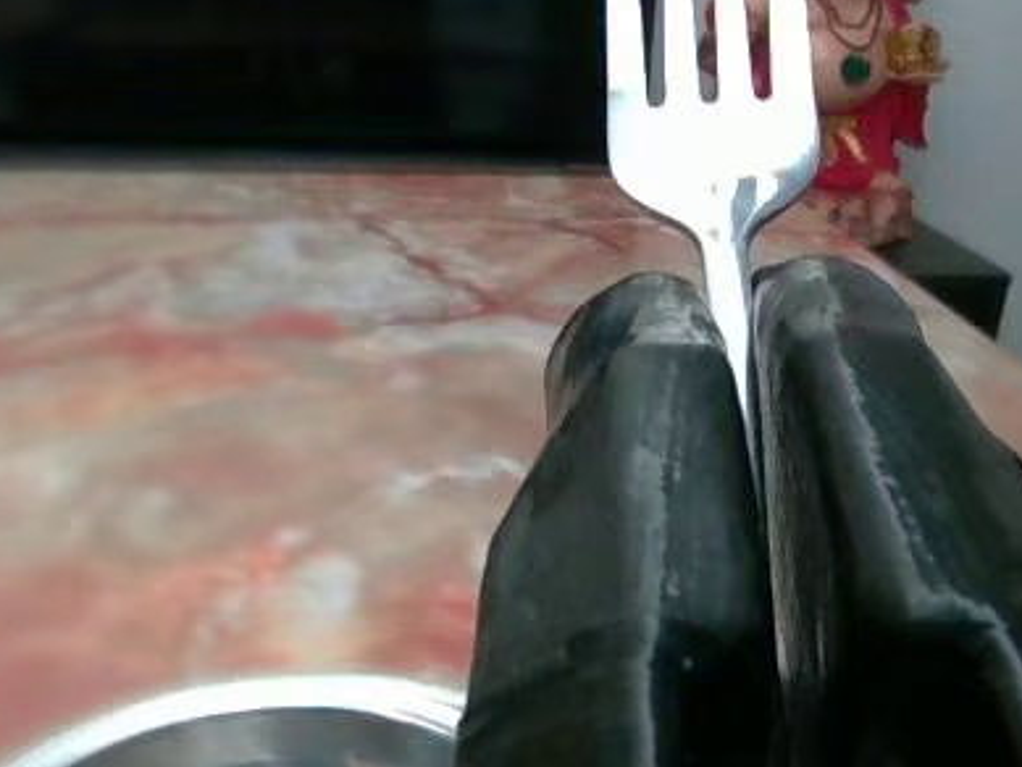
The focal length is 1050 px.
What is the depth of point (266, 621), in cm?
35.9
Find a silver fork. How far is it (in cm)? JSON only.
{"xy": [718, 166], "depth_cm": 11.3}
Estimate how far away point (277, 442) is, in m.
0.474
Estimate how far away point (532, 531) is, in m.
0.069
